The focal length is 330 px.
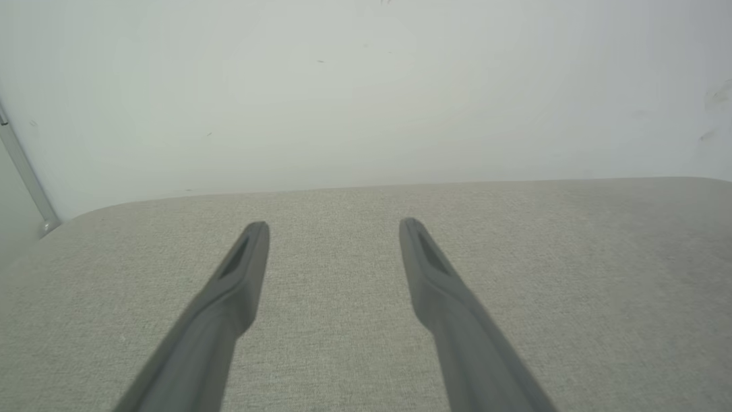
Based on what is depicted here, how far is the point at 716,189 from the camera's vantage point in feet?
1.68

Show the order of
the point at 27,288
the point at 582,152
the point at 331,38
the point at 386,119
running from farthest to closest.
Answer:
1. the point at 582,152
2. the point at 386,119
3. the point at 331,38
4. the point at 27,288

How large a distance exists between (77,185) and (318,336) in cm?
66.3

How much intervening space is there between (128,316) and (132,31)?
0.47 metres

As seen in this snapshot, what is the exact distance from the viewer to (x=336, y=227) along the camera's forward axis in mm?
386

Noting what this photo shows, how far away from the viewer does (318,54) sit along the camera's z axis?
1.817ft

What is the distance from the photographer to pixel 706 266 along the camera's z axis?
1.096ft

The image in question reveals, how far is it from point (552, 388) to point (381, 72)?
0.51 m

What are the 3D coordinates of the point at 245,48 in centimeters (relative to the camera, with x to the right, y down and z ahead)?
(-19.9, -26.1, 53.5)

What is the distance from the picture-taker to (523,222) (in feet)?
1.31

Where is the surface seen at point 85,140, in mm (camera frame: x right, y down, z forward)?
(-518, -121, 575)

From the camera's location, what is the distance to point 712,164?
776mm

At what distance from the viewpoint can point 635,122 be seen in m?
0.69

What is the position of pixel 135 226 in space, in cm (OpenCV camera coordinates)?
(-28.6, 2.5, 39.4)

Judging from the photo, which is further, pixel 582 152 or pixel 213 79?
pixel 582 152

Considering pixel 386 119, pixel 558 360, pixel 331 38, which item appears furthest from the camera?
pixel 386 119

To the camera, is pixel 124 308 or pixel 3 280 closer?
pixel 124 308

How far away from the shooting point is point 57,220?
0.64 metres

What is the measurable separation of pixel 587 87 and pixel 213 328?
772mm

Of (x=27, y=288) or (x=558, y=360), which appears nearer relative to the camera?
(x=558, y=360)

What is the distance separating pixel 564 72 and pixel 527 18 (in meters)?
0.13

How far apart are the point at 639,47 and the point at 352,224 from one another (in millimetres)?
648

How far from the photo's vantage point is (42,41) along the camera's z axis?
484 millimetres
